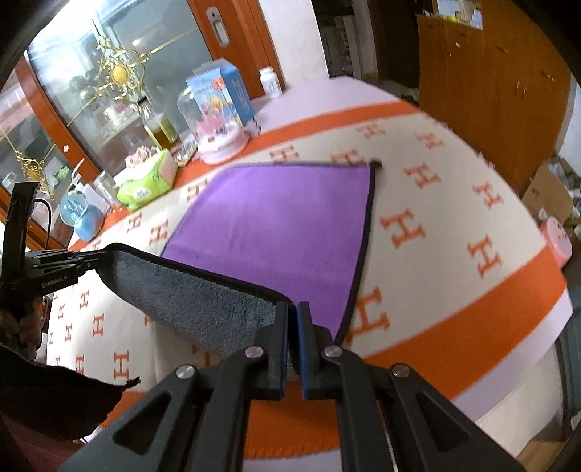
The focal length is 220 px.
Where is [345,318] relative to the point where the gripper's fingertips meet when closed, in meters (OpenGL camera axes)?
(0.052, -0.031, -0.076)

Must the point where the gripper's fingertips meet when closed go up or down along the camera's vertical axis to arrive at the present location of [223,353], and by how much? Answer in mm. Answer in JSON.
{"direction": "down", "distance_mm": 36}

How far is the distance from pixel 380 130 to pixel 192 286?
0.41m

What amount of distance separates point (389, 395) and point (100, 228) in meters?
0.70

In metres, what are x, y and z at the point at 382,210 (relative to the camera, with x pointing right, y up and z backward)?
(0.117, 0.051, -0.265)

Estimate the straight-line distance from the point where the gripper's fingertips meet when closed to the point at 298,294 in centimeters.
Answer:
10.2

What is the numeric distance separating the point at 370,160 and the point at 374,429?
0.35 m

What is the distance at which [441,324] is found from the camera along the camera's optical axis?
177 mm

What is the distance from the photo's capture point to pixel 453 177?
0.27 meters

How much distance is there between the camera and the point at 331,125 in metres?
0.40

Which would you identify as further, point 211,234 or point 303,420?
point 211,234

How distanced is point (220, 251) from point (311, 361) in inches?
9.46

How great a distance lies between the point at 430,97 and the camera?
1.36m

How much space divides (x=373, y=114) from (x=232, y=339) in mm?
493

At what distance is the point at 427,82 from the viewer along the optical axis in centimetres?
127.8

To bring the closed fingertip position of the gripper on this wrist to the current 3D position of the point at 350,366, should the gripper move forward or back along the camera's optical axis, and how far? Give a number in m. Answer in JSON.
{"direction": "back", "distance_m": 0.065}

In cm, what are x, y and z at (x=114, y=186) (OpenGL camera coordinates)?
(-44.4, 15.9, -41.2)

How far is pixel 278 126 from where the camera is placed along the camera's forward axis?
0.45 meters

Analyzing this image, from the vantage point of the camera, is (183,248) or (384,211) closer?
(384,211)

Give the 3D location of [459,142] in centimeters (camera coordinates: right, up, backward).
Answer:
(32.9, 21.1, -30.3)

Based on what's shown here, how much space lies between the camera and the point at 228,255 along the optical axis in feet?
0.91

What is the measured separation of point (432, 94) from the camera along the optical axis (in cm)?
131.7

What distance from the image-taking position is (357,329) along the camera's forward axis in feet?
0.66

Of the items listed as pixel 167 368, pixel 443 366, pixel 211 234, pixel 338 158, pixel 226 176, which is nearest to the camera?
pixel 443 366

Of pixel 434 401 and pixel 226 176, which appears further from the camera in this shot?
pixel 226 176

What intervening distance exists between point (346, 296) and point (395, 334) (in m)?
0.06

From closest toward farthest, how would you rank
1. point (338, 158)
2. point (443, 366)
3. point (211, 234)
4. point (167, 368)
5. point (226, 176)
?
1. point (443, 366)
2. point (167, 368)
3. point (211, 234)
4. point (338, 158)
5. point (226, 176)
